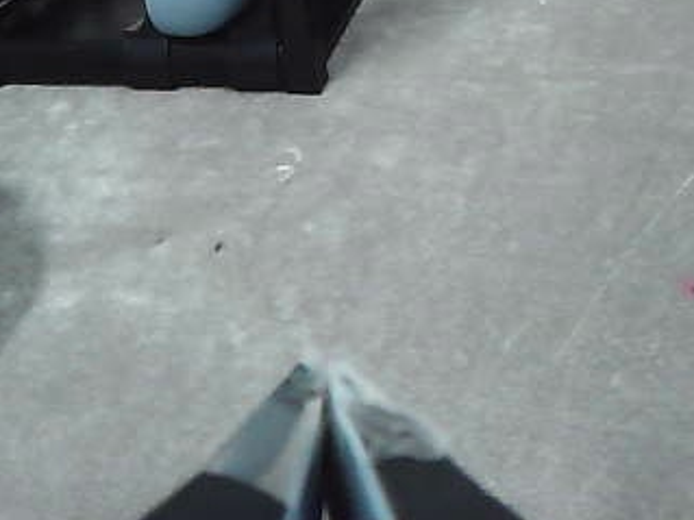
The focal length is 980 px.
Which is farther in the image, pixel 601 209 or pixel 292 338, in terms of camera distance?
pixel 601 209

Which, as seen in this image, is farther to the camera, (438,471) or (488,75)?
(488,75)

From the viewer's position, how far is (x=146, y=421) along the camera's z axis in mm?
291

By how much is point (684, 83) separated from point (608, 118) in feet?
0.119

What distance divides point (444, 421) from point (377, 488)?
183 mm

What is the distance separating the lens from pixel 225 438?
0.925ft

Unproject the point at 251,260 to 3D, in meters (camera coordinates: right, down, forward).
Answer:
(-0.033, 0.000, 0.340)

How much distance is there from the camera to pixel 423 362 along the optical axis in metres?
0.292

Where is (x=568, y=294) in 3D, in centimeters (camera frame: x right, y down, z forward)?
(6.8, 1.1, 30.5)

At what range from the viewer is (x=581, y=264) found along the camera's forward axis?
31.4 cm

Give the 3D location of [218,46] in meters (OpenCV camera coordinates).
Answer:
(-0.056, -0.094, 0.424)

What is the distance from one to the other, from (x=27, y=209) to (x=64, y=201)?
0.049 ft

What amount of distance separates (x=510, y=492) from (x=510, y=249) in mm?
95

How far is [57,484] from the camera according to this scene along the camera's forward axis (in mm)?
278

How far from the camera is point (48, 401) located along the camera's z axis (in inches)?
11.92

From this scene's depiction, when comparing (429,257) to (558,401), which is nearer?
(558,401)

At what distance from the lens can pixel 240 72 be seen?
1.402 ft

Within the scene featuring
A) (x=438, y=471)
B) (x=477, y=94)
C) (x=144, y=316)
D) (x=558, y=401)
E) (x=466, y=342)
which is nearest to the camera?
(x=438, y=471)

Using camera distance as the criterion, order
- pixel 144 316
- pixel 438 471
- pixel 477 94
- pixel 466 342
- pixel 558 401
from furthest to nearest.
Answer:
pixel 477 94 > pixel 144 316 > pixel 466 342 > pixel 558 401 > pixel 438 471

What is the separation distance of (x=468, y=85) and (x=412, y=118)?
3.2cm

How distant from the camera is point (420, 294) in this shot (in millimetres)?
314

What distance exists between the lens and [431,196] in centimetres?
35.2

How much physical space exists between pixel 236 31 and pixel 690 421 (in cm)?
25.6
